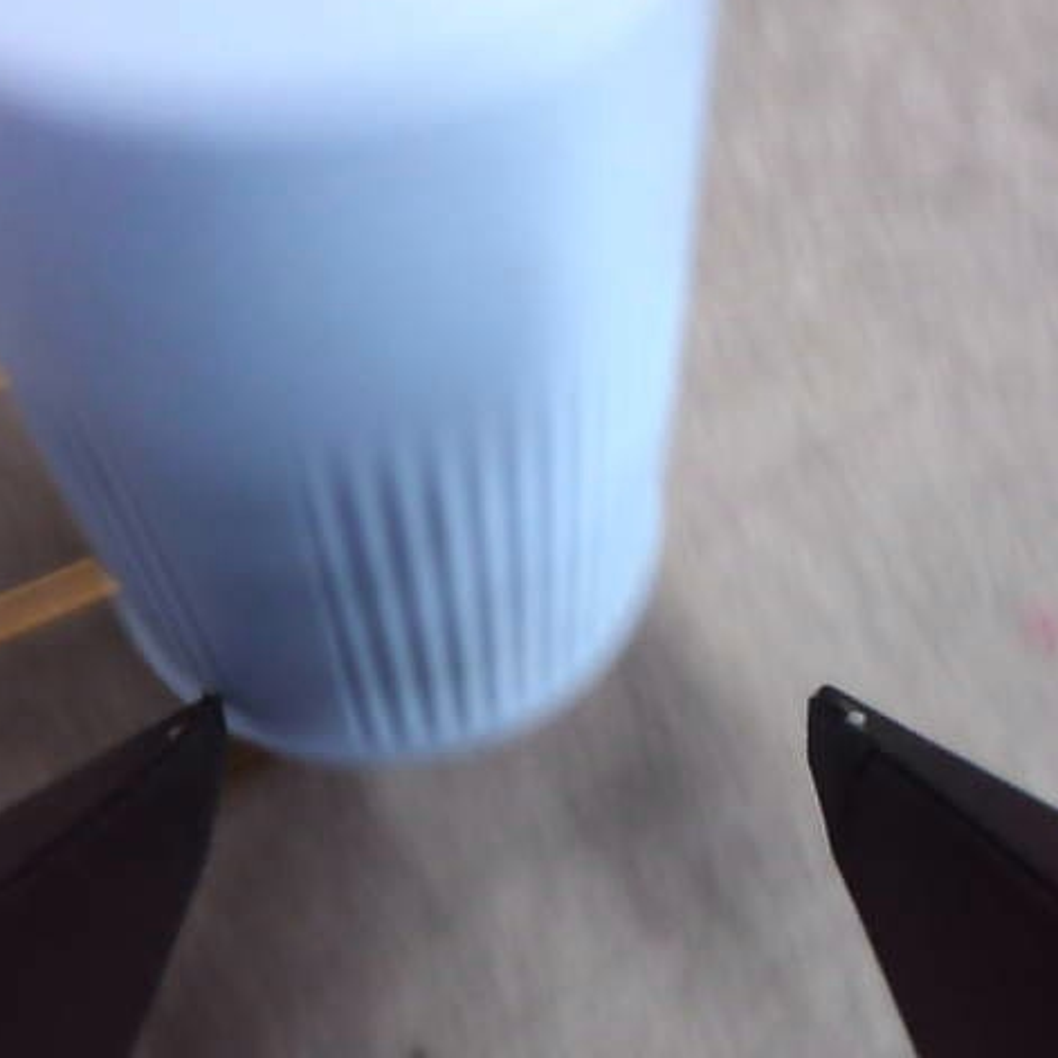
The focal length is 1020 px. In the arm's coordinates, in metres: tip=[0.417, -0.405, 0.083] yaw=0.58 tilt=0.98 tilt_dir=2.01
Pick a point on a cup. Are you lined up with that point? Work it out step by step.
Cup: at (349, 362)
Spot straight below the gripper: (446, 869)
Gap right in the picture ≈ -0.027 m
Gap up in the picture ≈ 0.012 m
Picture right, in the arm's axes = (cos(yaw), sin(yaw)) = (cos(0.58), sin(0.58)) = (0.836, 0.548)
Picture up, in the arm's axes = (-sin(yaw), cos(yaw)) = (-0.548, 0.836)
Move = gap right · picture right + gap up · picture up = -0.027 · (0.836, 0.548) + 0.012 · (-0.548, 0.836) = (-0.029, -0.005) m
New position = tip + move = (0.417, -0.405) + (-0.029, -0.005) = (0.388, -0.410) m
Length of the move = √((-0.029)² + (-0.005)²) = 0.029 m
Lined up (within 0.02 m)? 0.029 ≥ 0.02, so no
